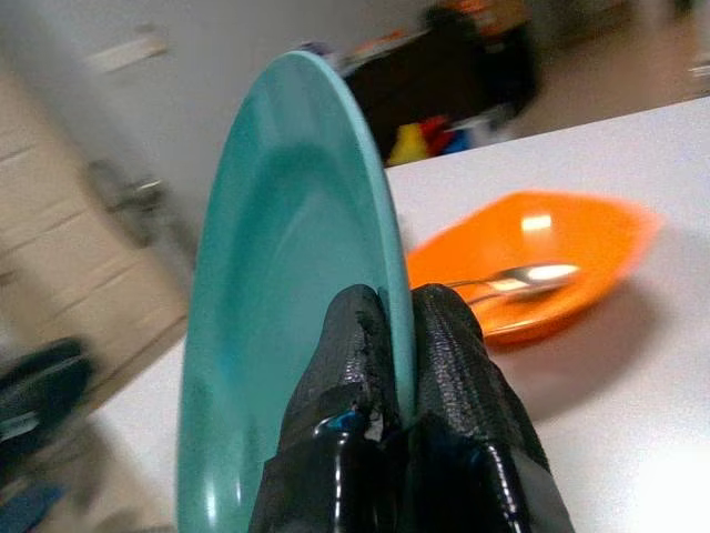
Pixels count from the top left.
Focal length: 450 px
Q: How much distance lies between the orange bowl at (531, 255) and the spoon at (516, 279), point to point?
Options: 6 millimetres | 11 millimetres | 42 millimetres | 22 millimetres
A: 42 millimetres
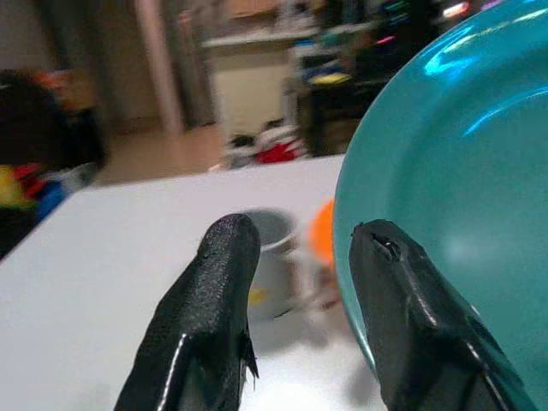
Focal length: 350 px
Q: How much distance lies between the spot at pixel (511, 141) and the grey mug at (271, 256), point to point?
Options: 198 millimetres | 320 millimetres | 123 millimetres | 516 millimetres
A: 198 millimetres
